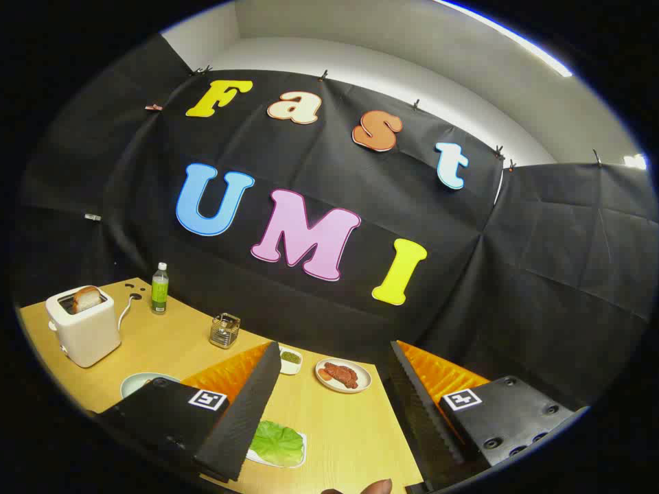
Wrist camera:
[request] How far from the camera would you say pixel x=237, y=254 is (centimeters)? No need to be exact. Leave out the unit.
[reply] 82
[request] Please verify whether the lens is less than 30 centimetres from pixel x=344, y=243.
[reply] No
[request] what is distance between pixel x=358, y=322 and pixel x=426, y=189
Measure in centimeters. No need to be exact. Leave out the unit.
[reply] 67
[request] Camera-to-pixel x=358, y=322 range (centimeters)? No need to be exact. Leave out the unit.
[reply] 85
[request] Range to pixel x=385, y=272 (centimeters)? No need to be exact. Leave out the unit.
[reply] 83
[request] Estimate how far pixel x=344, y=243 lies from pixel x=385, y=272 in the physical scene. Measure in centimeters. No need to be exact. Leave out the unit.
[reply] 20
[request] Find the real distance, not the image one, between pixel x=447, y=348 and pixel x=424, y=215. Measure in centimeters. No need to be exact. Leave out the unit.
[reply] 64
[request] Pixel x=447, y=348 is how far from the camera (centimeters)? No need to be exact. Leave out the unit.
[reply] 75
